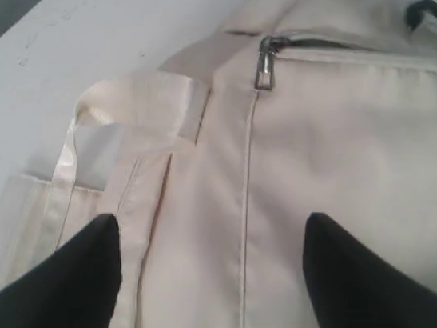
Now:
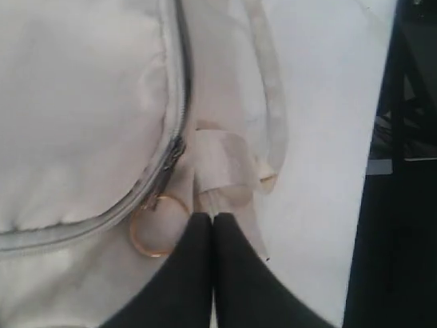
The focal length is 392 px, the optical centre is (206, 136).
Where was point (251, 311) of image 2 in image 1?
on the gripper
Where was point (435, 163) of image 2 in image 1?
out of view
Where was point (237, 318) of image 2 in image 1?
on the gripper
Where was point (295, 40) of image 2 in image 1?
out of view
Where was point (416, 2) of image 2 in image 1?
out of view
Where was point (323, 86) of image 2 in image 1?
out of view
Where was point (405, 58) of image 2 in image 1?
out of view
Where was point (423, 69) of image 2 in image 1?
out of view
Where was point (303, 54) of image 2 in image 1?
out of view
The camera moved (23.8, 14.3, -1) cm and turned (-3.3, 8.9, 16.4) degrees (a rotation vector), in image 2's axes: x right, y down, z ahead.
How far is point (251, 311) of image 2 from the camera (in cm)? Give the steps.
Match in image 1: it moves with the camera, so can't triangulate
Depth ≈ 6.9 cm
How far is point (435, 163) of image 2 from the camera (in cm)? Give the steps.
Match in image 1: out of view, so can't triangulate
Depth ≈ 53.1 cm
